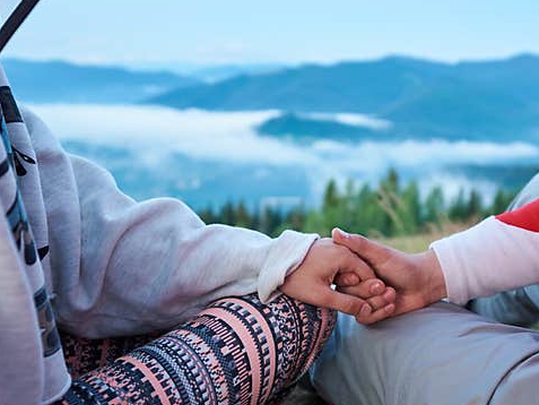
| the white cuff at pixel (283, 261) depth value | 5 feet |
